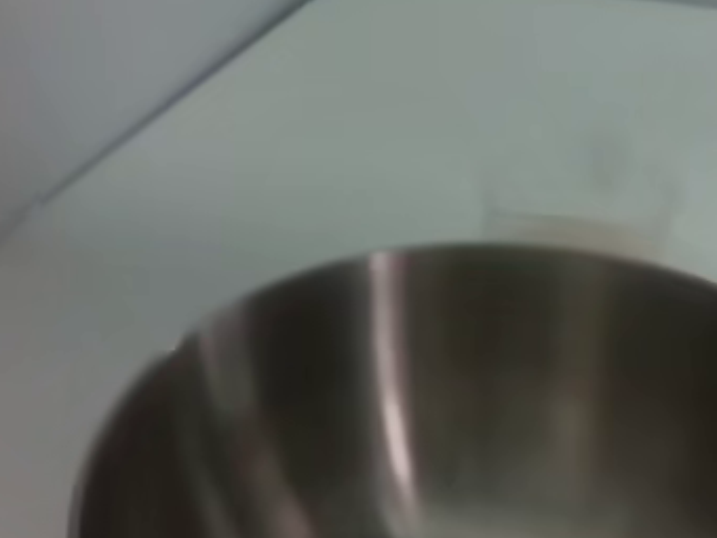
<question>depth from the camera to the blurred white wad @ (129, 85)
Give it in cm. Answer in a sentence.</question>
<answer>I don't see the blurred white wad anywhere in the frame.</answer>
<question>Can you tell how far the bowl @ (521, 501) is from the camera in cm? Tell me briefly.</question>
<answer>The depth of the bowl @ (521, 501) is 43.6 cm.</answer>
